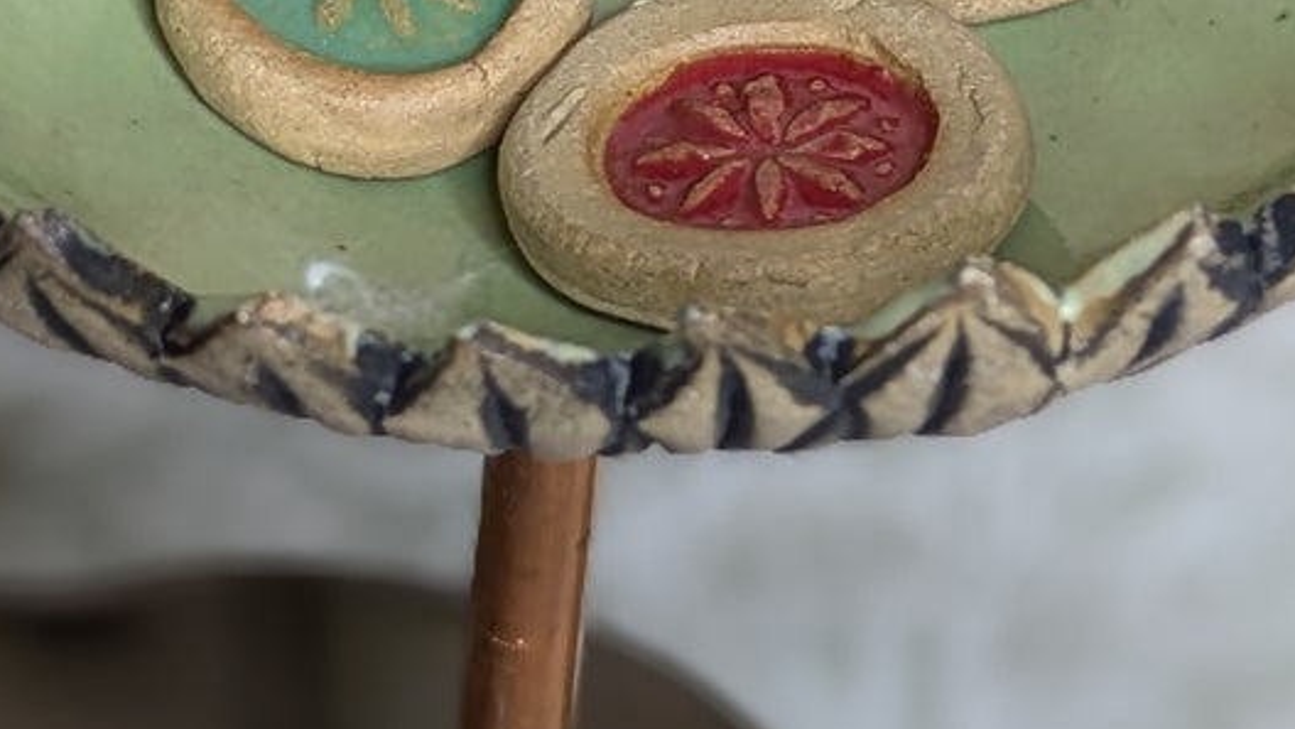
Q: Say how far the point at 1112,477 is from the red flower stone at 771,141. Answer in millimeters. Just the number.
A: 260
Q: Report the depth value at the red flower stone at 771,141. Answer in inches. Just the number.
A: 21.5
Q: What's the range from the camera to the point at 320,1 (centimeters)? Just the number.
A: 55.2
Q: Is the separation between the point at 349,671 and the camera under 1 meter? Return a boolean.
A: true
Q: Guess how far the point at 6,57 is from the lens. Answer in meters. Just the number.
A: 0.556
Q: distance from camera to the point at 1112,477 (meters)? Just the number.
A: 0.803
